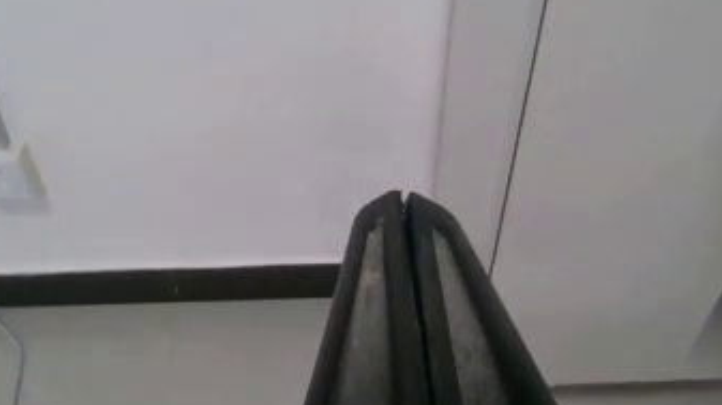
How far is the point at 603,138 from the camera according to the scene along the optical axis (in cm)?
52.7

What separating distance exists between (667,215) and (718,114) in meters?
0.099

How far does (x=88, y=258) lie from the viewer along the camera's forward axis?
0.912 meters

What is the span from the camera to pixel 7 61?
2.387ft

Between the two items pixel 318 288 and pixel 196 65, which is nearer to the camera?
pixel 196 65

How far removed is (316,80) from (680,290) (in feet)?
1.396

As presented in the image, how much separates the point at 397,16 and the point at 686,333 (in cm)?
43.4

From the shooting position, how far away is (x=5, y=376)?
2.863ft

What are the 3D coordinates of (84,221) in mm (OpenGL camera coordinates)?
(-351, -25, -871)

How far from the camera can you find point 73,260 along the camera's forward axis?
0.912m

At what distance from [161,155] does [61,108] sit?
0.391 feet

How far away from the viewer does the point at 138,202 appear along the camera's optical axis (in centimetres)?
85.8

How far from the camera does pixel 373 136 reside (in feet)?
2.708

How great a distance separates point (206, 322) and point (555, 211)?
55.0 centimetres

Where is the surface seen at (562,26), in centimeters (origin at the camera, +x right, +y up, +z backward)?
(12.9, 11.3, -46.4)

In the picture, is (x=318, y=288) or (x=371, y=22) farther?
(x=318, y=288)

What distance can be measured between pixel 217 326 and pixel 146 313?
10.2 centimetres

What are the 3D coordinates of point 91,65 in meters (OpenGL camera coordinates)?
(-0.287, 0.144, -0.739)

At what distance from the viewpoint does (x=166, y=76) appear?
0.754 metres

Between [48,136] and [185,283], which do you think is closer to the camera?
[48,136]

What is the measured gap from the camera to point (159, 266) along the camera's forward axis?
3.053 ft
